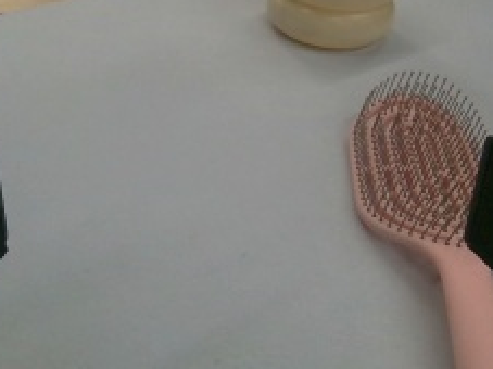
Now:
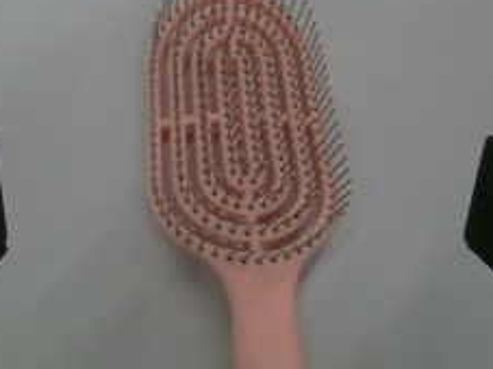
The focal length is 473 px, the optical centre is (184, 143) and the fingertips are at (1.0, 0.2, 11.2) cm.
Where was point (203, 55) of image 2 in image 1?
[393, 133]
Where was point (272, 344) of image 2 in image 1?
[478, 295]
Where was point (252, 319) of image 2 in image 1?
[458, 278]
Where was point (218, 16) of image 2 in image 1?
[403, 111]
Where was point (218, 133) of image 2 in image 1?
[409, 178]
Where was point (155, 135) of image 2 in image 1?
[361, 175]
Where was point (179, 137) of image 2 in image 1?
[379, 177]
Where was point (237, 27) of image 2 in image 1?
[418, 118]
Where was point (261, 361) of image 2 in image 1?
[471, 305]
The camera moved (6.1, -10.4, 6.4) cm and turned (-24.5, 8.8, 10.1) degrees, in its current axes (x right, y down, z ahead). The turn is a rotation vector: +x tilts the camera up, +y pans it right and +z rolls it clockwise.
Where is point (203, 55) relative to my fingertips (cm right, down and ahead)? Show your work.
In image 1: (393, 133)
Lens distortion: small
Corrected for the turn = (393, 133) rotated by (24.5, -8.8, -10.1) degrees = (306, -112)
Disparity in y = -112 - 55 = -167 px
Pixels from centre = -112 - 143 = -255 px
Depth = (focal length * move down - pixels from centre * move ahead) / disparity = (473 * (-10.4) - (-255) * 6.4) / (-167) = (-4919.2 - (-1632)) / (-167) = -3287.2 / (-167) = 19.7 cm
Right of the camera = (x - centre x) * depth / focal length = (203 - 184) * 19.7 / 473 = 0.8 cm
Down from the camera = (y - centre y) * depth / focal length = (55 - 143) * 19.7 / 473 = -3.7 cm
From the fingertips = (right, down, depth) - fingertips = (0.8, -3.7, 19.7) - (1.0, 0.2, 11.2) = (-0.2, -3.9, 8.5) cm
Between the fingers? no
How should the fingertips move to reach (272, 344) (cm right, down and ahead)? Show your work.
In image 1: (478, 295)
Lens distortion: small
Corrected for the turn = (478, 295) rotated by (24.5, -8.8, -10.1) degrees = (383, 42)
Disparity in y = 42 - 344 = -302 px
Pixels from centre = 42 - 143 = -101 px
Depth = (focal length * move down - pixels from centre * move ahead) / disparity = (473 * (-10.4) - (-101) * 6.4) / (-302) = (-4919.2 - (-646.4)) / (-302) = -4272.8 / (-302) = 14.1 cm
Right of the camera = (x - centre x) * depth / focal length = (272 - 184) * 14.1 / 473 = 2.6 cm
Down from the camera = (y - centre y) * depth / focal length = (344 - 143) * 14.1 / 473 = 6.0 cm
From the fingertips = (right, down, depth) - fingertips = (2.6, 6.0, 14.1) - (1.0, 0.2, 11.2) = (1.6, 5.8, 2.9) cm
Between the fingers? no
